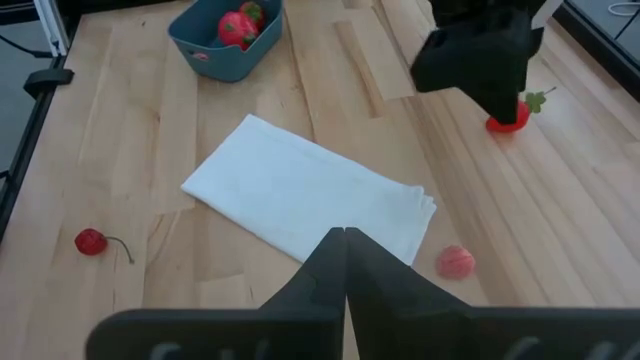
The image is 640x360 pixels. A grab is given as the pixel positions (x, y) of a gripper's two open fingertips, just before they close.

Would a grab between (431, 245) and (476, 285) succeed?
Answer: Yes

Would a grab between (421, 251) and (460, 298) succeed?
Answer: No

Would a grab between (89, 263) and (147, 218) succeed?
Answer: No

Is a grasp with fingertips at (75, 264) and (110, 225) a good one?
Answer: Yes

